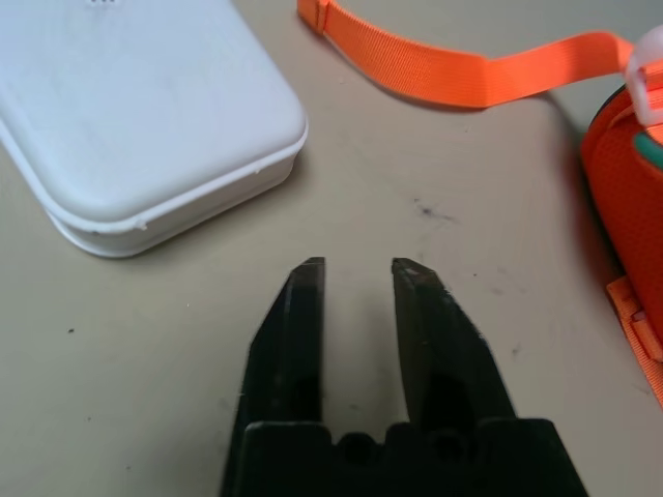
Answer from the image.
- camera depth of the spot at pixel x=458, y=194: 0.199m
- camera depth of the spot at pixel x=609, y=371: 0.196m
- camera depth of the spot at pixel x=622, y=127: 0.198m
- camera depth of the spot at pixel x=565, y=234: 0.218m
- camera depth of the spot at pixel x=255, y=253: 0.146m
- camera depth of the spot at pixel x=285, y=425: 0.065m
